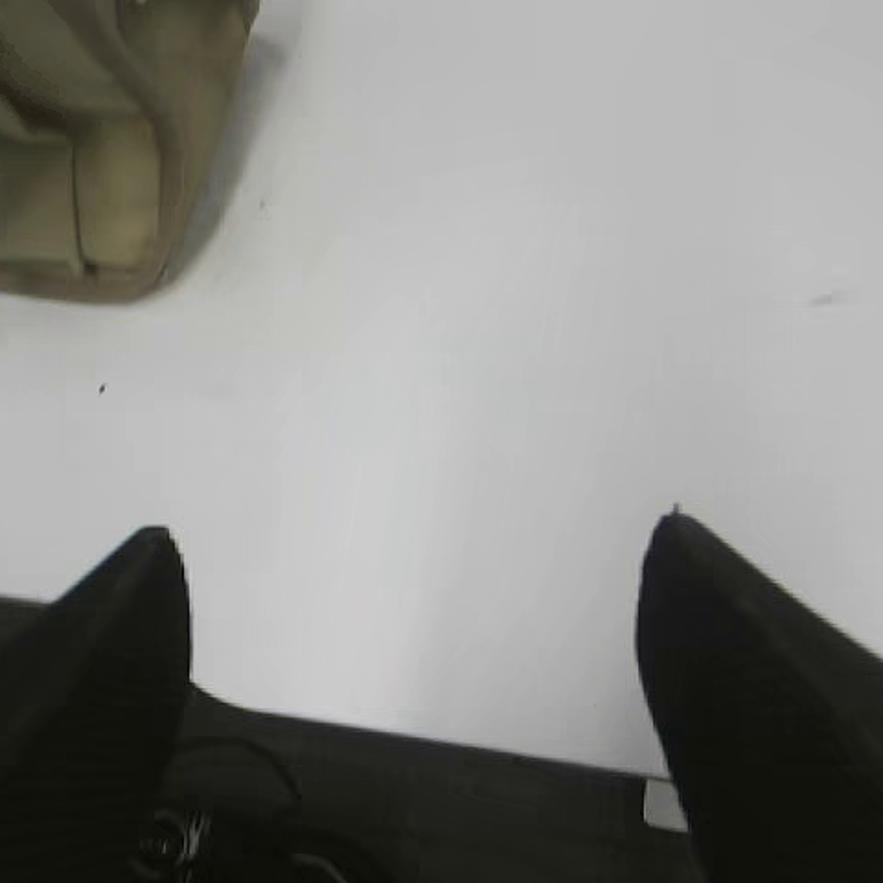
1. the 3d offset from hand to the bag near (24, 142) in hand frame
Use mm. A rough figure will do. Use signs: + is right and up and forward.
(-124, 29, 211)
